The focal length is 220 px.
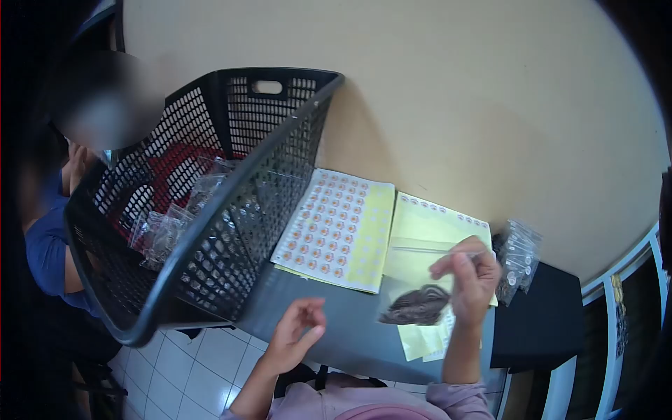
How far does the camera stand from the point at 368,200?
59.3cm

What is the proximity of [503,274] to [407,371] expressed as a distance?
419mm

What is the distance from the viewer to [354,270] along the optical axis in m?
0.47

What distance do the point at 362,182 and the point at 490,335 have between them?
1.858 ft

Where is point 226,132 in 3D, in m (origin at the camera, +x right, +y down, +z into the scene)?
(-0.382, -0.278, 0.559)

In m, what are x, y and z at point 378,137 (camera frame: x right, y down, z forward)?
(0.075, -0.208, 0.505)

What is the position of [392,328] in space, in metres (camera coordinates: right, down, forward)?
(0.096, 0.231, 0.415)

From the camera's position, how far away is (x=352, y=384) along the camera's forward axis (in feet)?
1.22

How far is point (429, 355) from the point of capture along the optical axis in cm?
37.1

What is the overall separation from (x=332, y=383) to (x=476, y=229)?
0.58 metres

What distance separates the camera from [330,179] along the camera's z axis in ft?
2.04

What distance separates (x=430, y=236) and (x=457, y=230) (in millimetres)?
104

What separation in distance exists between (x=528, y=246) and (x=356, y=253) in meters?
0.58

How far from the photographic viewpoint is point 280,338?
239mm

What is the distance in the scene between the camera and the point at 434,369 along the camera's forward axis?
1.157ft

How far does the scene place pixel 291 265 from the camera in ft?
1.52

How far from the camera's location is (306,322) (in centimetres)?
28.9
